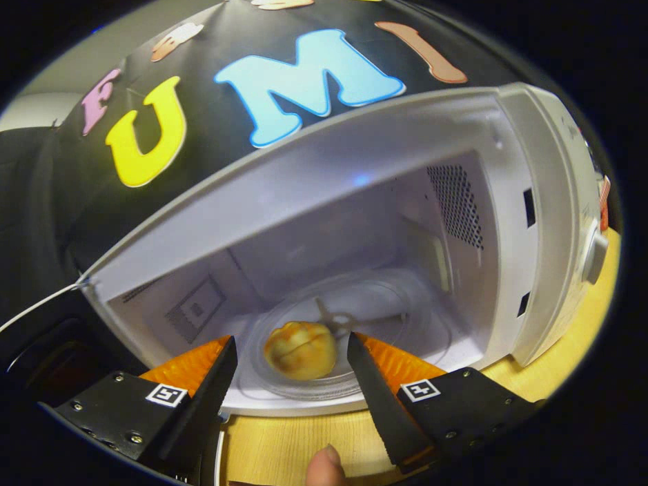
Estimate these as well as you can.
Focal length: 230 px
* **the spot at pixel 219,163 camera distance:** 384 mm
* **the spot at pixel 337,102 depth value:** 340 mm
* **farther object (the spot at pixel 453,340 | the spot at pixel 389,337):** the spot at pixel 389,337
